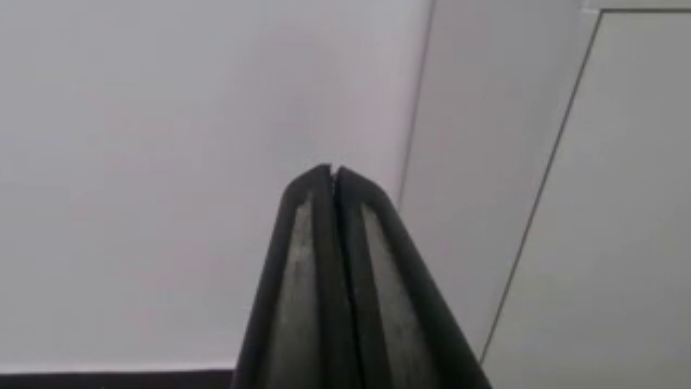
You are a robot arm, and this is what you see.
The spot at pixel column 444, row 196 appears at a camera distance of 655 millimetres.
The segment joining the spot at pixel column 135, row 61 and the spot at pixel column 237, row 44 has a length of 104 millimetres.
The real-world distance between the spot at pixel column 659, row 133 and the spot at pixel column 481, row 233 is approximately 154 millimetres.
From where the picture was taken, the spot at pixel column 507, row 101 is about 500 millimetres away.
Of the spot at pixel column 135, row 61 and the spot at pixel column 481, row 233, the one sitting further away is the spot at pixel column 135, row 61.
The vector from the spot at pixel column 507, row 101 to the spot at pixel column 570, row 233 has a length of 100 millimetres.
